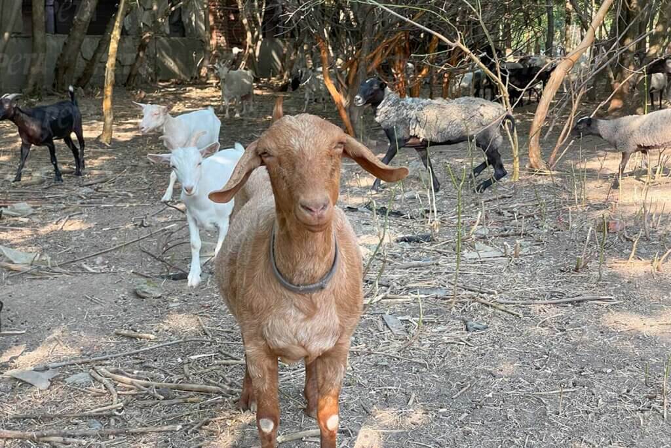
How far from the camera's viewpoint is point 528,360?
430 centimetres

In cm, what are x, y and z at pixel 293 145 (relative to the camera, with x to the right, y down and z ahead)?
(-15, -28, 261)

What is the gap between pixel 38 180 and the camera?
29.5ft

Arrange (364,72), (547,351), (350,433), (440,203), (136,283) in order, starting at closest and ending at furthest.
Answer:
(350,433) < (547,351) < (136,283) < (440,203) < (364,72)

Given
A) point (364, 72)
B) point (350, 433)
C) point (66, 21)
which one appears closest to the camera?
point (350, 433)

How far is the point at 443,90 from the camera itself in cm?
1244

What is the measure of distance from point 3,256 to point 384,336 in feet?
11.5

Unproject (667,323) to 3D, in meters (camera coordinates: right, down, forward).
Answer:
(2.07, 0.62, 4.62)

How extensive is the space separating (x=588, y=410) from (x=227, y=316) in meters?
2.48

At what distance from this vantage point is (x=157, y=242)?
6.74 m

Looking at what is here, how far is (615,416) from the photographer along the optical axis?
12.2 feet

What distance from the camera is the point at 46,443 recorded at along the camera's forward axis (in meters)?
3.60

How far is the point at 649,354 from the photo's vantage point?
426 centimetres

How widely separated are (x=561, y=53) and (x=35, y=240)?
8360 mm

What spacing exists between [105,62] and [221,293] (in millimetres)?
16873

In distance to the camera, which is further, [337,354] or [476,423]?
[476,423]

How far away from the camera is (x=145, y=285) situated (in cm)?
561

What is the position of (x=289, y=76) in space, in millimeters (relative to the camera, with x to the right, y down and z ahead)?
(-1219, -3891, 19547)

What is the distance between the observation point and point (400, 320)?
491 cm

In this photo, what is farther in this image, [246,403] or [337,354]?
[246,403]

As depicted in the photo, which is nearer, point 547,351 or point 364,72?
point 547,351

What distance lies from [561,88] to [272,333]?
16.6 metres

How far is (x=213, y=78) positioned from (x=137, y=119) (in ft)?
25.2
